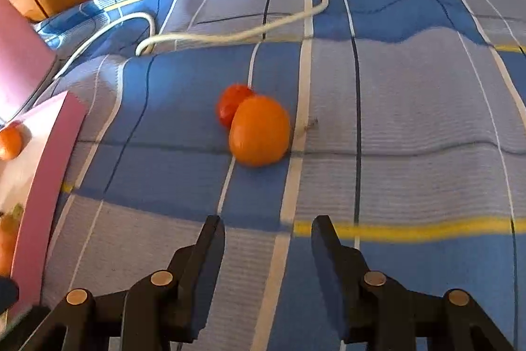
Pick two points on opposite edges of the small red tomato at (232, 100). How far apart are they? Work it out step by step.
True span ~ 2.8 cm
Edge pixels: (219, 119), (245, 84)
Span in pixels = sqrt((245 - 219)**2 + (119 - 84)**2) = 44 px
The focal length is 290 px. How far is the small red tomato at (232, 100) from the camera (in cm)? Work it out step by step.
Depth = focal length * true span / span in pixels = 290 * 2.8 / 44 = 18.5 cm
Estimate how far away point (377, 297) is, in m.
0.068
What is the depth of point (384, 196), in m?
0.141
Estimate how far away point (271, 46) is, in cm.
21.5
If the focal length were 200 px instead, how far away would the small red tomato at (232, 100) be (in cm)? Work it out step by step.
Depth = focal length * true span / span in pixels = 200 * 2.8 / 44 = 12.7 cm
